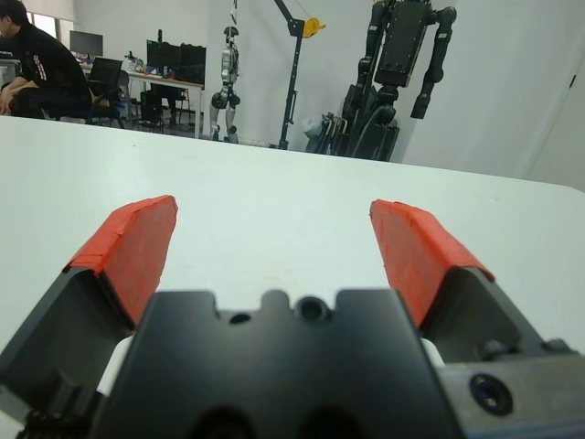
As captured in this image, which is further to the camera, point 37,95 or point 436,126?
point 436,126

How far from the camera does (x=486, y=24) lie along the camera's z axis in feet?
7.349

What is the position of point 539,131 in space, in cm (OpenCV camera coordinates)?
(247.8, -92.8, 251.1)

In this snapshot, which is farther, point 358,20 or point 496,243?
point 358,20

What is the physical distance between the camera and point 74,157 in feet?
1.271

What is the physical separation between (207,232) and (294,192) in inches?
7.42

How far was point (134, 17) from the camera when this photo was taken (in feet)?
10.139

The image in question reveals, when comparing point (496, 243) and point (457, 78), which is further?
point (457, 78)

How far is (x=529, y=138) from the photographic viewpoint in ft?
8.357

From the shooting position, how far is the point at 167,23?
3.095 metres

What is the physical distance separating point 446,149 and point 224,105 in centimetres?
218.0

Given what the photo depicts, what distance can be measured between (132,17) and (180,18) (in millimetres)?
572

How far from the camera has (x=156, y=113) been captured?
3167 mm

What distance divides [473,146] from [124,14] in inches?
158.26

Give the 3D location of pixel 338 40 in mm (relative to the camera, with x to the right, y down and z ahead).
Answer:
(656, -1955, 2827)

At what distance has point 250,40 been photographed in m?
2.886

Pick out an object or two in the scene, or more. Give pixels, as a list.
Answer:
- seated person (36, 73)

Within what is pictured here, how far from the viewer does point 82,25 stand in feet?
10.319
